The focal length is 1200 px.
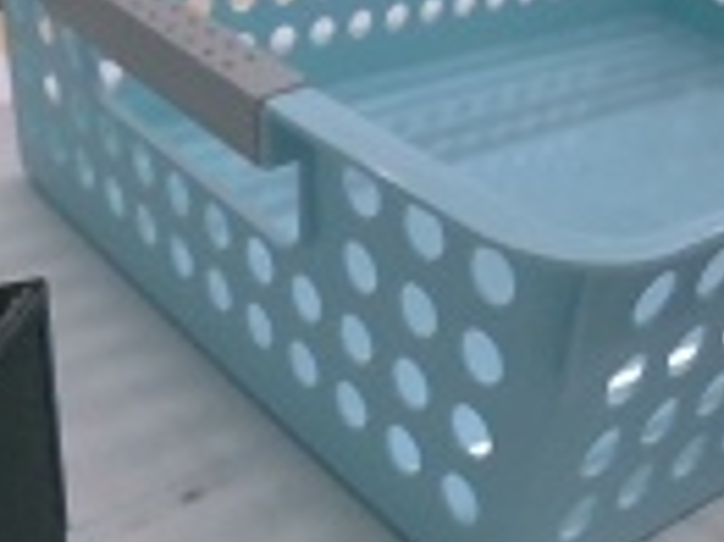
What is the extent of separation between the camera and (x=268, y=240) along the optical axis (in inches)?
8.92

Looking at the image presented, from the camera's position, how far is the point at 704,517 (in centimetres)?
24.5

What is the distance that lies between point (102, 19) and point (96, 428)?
0.08 metres

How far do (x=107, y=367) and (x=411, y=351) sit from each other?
9.1cm

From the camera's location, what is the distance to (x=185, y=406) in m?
0.26

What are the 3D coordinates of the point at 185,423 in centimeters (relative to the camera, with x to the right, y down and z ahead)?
(-3.8, 3.2, 25.2)

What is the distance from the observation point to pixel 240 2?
366mm

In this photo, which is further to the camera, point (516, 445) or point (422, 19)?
point (422, 19)

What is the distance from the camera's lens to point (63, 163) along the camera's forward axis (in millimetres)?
302

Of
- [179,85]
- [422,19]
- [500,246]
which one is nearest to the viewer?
[500,246]

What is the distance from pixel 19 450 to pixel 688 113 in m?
0.35

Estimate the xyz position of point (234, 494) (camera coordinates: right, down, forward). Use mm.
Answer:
(-25, 45, 236)

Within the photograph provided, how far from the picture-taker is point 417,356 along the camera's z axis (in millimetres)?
202

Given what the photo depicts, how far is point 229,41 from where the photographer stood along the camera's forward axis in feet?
0.69

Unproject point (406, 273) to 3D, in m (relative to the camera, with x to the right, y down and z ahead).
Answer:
(0.007, 0.001, 0.196)

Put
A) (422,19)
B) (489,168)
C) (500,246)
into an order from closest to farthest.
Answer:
(500,246)
(489,168)
(422,19)

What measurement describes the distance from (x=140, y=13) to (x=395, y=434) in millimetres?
89

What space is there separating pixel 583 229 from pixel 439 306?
0.509 ft

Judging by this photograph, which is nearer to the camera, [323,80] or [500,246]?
[500,246]

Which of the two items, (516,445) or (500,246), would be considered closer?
(500,246)

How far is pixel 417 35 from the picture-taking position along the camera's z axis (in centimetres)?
40.6

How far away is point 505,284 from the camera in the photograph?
177 millimetres

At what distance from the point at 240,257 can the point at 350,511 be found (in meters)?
0.06
